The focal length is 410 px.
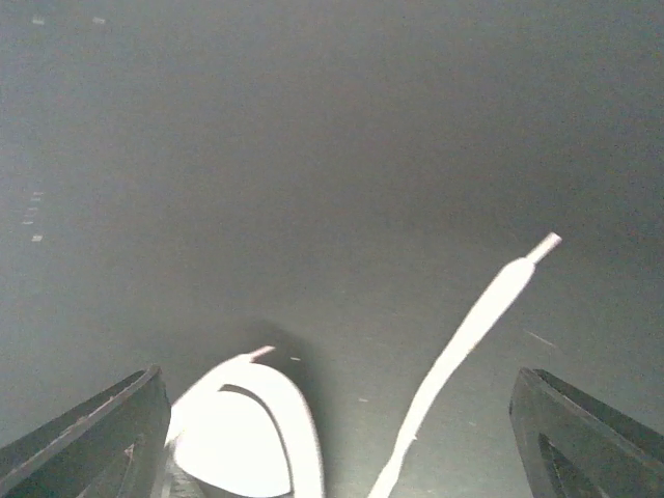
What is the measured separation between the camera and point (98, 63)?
0.356 metres

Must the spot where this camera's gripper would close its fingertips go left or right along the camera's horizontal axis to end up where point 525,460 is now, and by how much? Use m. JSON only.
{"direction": "right", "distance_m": 0.041}

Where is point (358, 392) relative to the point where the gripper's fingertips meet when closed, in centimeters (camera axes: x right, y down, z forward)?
(1.4, 4.7, 13.3)

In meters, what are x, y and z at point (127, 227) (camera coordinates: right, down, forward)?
(-0.154, -0.017, 0.309)

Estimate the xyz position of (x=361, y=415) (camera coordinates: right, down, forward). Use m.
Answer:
(0.019, 0.092, 0.226)

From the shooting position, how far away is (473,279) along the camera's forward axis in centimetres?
21.8

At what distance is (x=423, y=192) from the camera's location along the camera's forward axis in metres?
0.236

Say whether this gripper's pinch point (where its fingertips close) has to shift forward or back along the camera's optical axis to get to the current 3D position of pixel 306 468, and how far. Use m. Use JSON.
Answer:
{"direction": "forward", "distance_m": 0.107}

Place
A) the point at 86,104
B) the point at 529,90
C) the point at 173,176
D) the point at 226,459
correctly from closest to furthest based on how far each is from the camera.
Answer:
the point at 226,459
the point at 529,90
the point at 173,176
the point at 86,104

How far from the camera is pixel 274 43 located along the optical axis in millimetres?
293

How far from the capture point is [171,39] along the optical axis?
0.330 metres

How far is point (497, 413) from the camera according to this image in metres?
0.203

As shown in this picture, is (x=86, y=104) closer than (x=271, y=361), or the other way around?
(x=271, y=361)

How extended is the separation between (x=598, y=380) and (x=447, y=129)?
153 mm

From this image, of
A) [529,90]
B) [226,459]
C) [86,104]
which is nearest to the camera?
[226,459]

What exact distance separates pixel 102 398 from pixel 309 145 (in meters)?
0.218

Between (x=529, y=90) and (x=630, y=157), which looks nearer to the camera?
(x=630, y=157)

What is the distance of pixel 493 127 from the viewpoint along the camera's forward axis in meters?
0.229

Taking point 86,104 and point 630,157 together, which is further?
point 86,104

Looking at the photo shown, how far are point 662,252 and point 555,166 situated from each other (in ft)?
0.210

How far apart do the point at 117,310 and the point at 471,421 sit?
0.820 feet

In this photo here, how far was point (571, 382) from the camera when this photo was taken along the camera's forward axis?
19.5 cm

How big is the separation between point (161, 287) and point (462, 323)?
0.203 metres

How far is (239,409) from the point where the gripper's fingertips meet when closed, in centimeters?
12.9

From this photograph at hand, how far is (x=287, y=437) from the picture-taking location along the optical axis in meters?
0.202

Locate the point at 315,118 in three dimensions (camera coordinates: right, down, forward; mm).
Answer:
(-8, -87, 270)

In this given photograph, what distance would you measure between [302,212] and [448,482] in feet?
0.564
